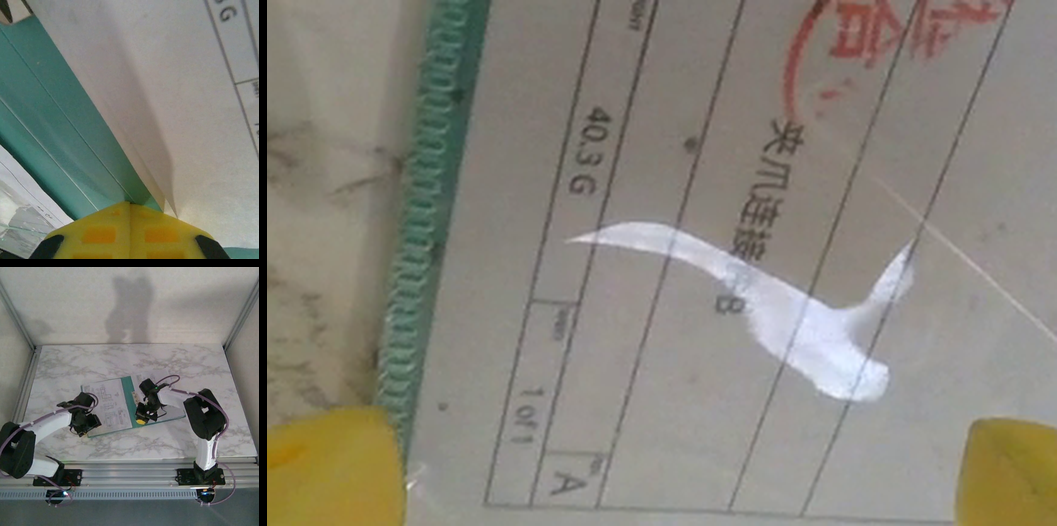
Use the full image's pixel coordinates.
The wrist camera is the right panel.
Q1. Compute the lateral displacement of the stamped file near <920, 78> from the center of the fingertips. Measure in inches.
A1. 0.9 in to the right.

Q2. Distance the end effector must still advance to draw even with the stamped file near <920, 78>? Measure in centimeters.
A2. 1.9 cm.

